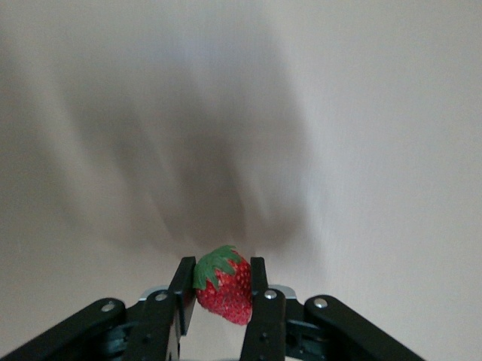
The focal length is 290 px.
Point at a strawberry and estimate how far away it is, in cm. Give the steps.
Position in the image: (221, 283)
Edge pixels: (220, 247), (223, 317)
Apparent size = sqrt((223 - 220)^2 + (317 - 247)^2) = 70 px
True size: about 3.2 cm
Depth = focal length * true size / apparent size = 290 * 3.2 / 70 = 13.3 cm
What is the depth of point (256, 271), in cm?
13.0
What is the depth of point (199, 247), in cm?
17.0
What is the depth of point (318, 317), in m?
0.097
